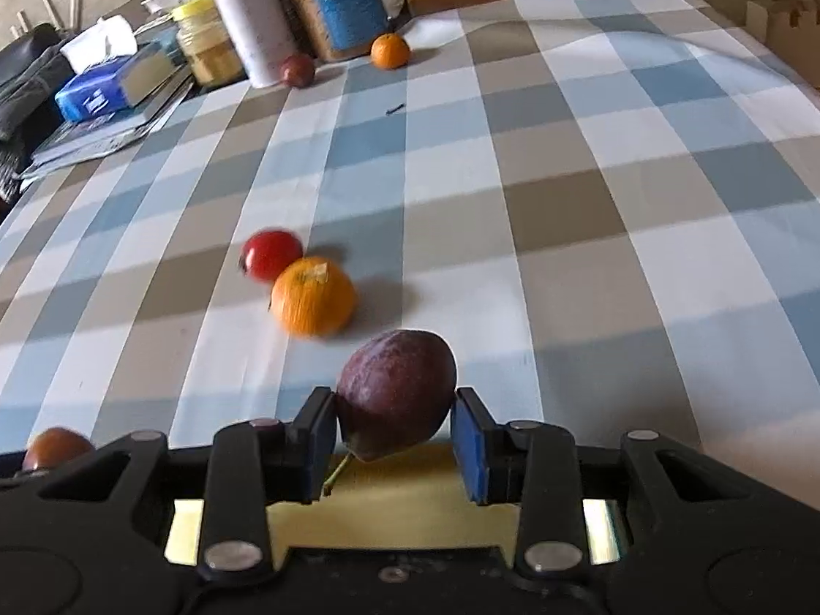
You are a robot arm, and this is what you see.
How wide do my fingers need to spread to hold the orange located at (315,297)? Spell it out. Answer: Four centimetres.
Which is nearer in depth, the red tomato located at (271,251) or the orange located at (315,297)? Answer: The orange.
